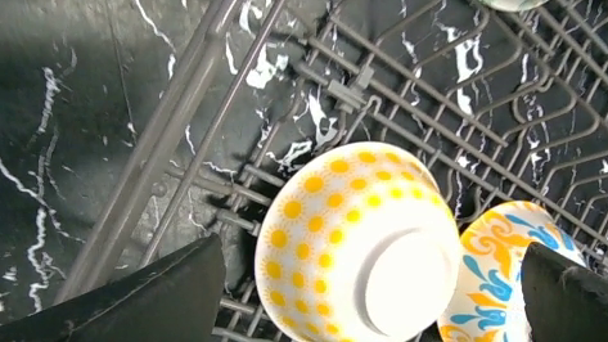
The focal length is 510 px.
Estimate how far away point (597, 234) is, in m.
0.415
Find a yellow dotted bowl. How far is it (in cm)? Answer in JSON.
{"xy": [357, 264], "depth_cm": 23.0}
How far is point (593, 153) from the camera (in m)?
0.394
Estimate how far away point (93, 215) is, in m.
0.233
